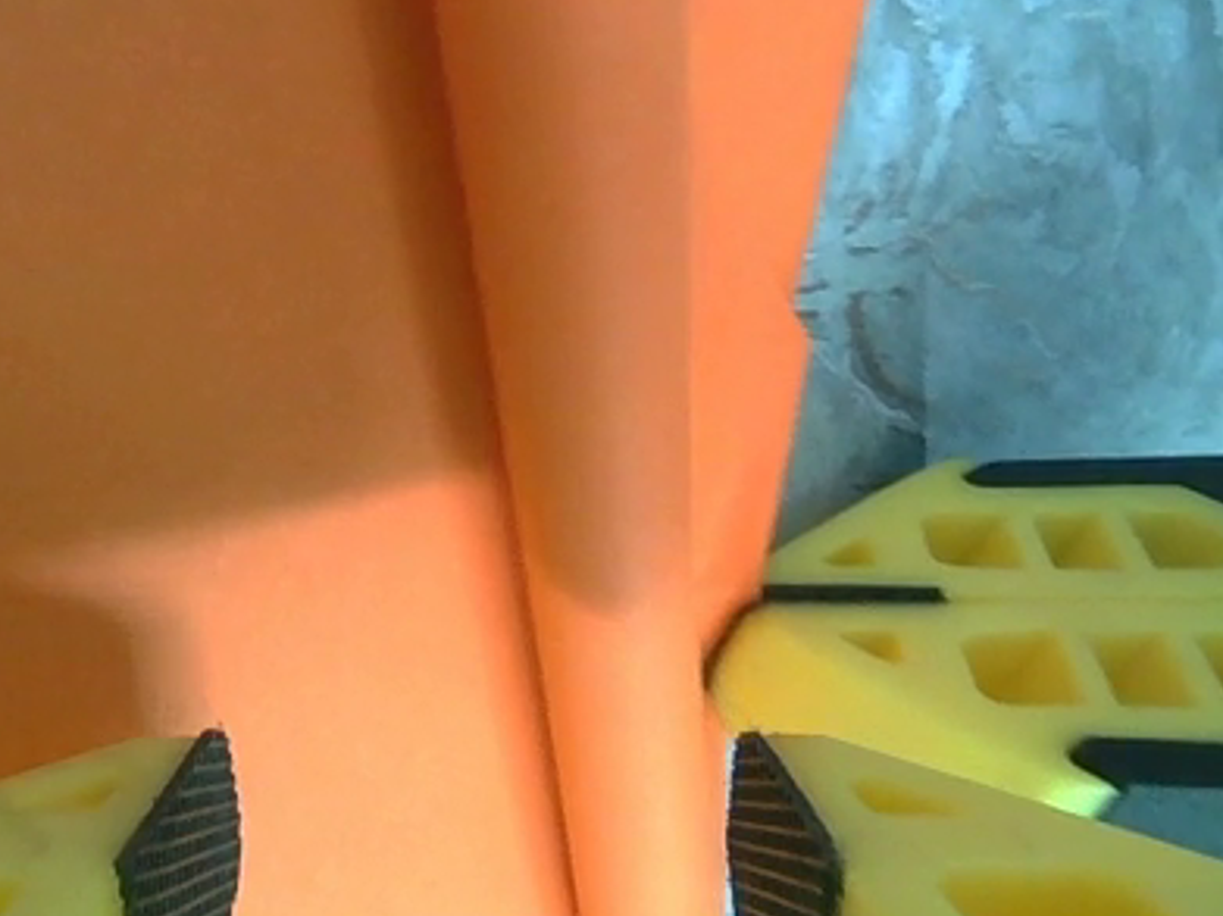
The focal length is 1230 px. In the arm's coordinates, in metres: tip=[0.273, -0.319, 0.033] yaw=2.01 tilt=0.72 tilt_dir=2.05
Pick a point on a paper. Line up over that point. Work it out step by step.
Paper: pixel (142, 214)
Going straight down, the gripper lands at: (334, 675)
Error right in the image ≈ -0.013 m
Error up in the image ≈ 0.045 m
Image right, in the arm's axes = (cos(yaw), sin(yaw)) = (cos(2.01), sin(2.01)) = (-0.425, 0.905)
Image up, in the arm's axes = (-sin(yaw), cos(yaw)) = (-0.905, -0.425)
Move = error right × image right + error up × image up = -0.013 × (-0.425, 0.905) + 0.045 × (-0.905, -0.425) = (-0.035, -0.031) m
New position = tip + move = (0.273, -0.319) + (-0.035, -0.031) = (0.238, -0.350) m
Distance to move = √((-0.035)² + (-0.031)²) = 0.047 m
Lined up before moving (within 0.02 m)? 0.047 ≥ 0.02, so no
